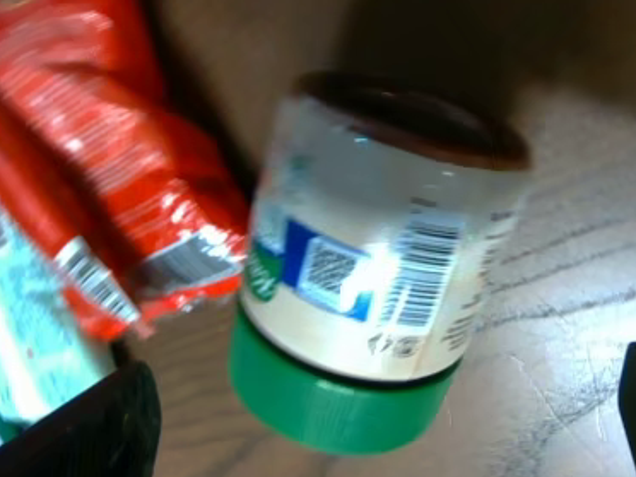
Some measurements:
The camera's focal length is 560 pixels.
<question>What about the barcode near (428, 238), within 9 cm of the jaw tips? True or false?</question>
<answer>True</answer>
